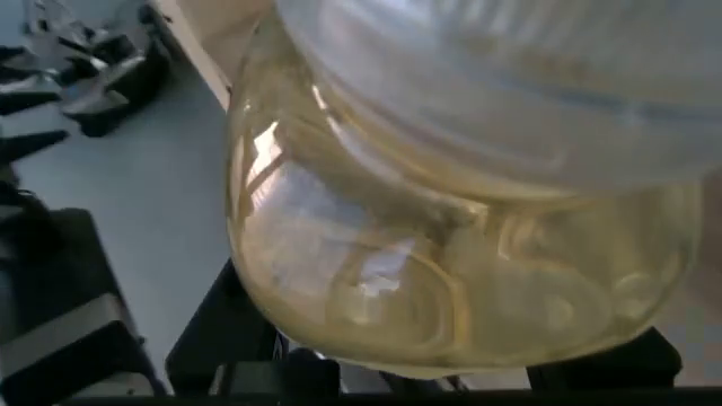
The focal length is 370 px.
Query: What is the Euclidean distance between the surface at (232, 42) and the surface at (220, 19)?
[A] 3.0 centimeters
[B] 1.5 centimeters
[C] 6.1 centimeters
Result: C
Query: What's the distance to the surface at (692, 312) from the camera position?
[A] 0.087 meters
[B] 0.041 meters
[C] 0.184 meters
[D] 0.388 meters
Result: D
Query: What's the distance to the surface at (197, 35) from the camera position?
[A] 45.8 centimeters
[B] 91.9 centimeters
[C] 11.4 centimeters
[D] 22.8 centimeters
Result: B
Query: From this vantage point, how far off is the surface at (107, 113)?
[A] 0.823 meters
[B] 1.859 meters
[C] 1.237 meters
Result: B
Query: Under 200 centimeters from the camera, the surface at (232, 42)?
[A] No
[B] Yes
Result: B
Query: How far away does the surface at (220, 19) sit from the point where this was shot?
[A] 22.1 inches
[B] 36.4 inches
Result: B
